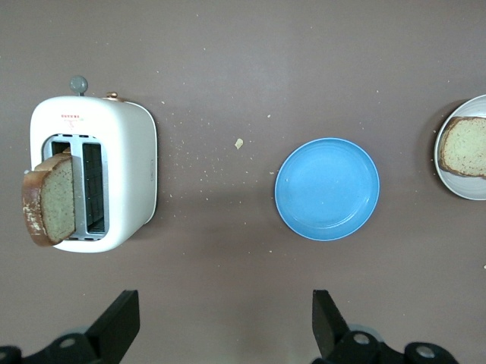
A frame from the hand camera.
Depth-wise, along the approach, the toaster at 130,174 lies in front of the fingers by 10.4 in.
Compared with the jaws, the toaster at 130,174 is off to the left.
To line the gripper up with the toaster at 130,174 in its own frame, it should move 6.2 in left and 2.1 in up.
